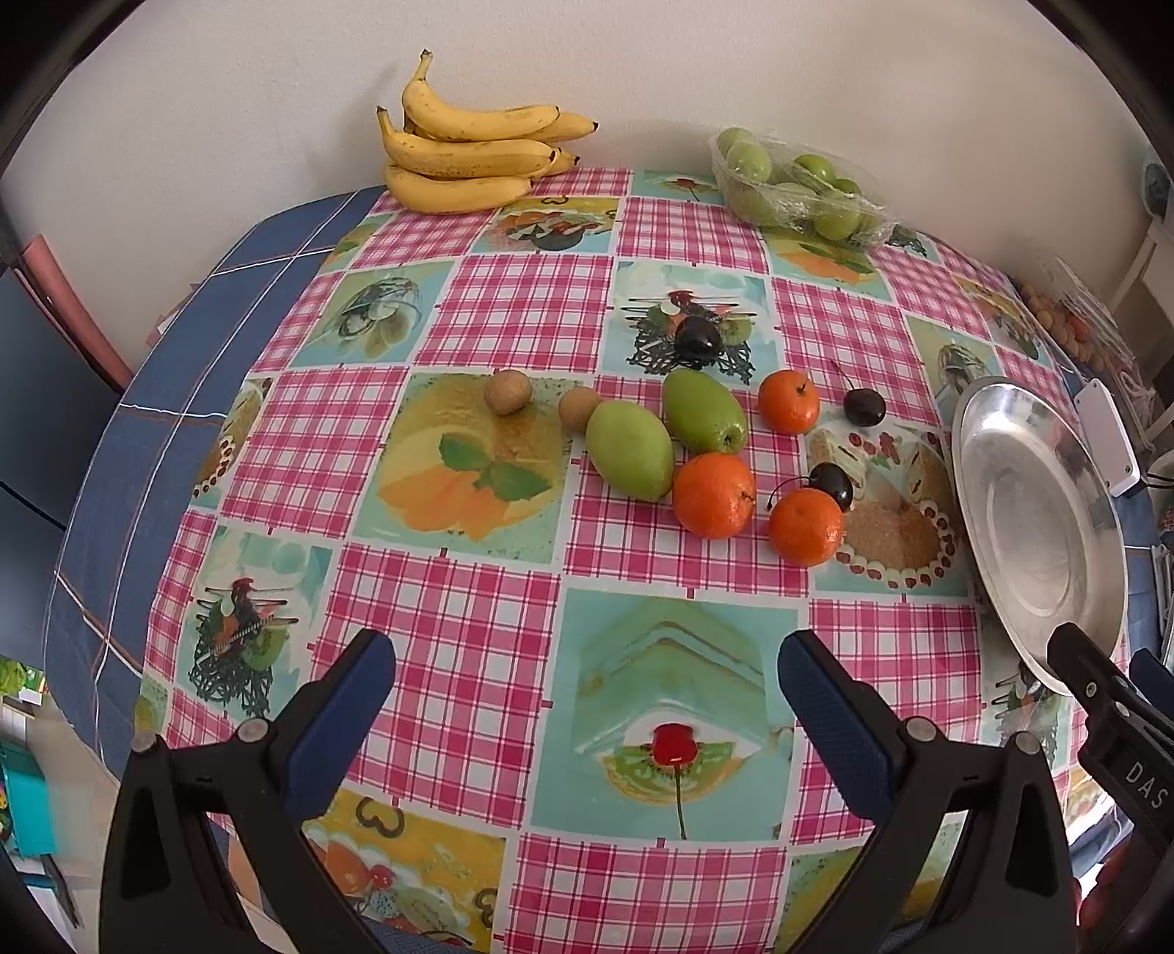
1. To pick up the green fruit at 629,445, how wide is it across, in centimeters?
Approximately 4.2cm.
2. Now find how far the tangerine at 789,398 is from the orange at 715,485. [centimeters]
Approximately 7.6cm.
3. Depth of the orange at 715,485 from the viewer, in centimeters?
Around 19.3cm.
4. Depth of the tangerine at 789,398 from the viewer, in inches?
It's roughly 8.7in from the lens.
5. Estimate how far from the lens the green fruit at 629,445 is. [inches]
Estimated at 8.1in.
